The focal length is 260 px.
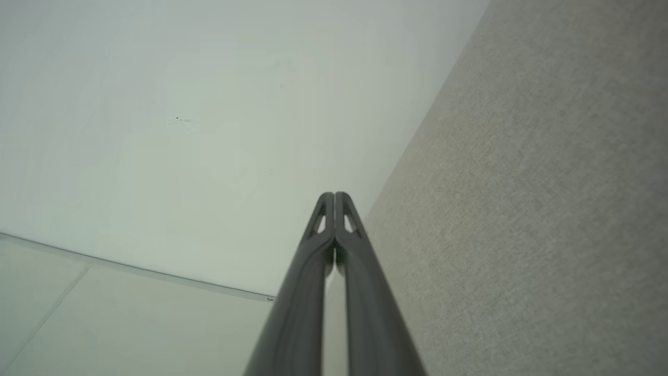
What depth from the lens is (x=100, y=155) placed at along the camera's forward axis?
2.369 ft

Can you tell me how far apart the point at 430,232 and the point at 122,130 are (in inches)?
32.22

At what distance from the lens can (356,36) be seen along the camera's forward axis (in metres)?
0.525

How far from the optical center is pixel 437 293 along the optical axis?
239 millimetres

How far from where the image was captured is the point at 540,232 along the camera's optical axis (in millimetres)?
160

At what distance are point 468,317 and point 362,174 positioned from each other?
54.3 centimetres

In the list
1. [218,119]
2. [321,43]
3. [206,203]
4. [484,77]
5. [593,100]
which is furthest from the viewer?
[206,203]

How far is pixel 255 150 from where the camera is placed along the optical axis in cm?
70.0

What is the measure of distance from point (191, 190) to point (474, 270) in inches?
31.89

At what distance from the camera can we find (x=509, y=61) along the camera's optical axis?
227 mm

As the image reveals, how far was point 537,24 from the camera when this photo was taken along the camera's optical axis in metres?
0.204

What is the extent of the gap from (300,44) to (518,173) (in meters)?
0.505

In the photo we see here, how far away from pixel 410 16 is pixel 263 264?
0.905 metres

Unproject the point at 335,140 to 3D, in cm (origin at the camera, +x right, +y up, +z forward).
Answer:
(0.6, 11.9, 66.8)

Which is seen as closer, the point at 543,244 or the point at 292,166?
the point at 543,244

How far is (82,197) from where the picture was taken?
775mm

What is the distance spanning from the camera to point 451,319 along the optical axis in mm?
214

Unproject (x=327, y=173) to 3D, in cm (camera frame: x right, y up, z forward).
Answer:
(-1.4, 3.6, 72.9)

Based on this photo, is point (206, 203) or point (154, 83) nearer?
point (154, 83)

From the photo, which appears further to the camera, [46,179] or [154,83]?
[46,179]

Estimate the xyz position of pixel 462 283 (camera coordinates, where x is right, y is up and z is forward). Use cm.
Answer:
(10.8, -8.2, 21.3)

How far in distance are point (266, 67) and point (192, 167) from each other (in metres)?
0.376

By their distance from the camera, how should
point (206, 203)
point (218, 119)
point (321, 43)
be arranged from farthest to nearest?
point (206, 203) > point (218, 119) > point (321, 43)
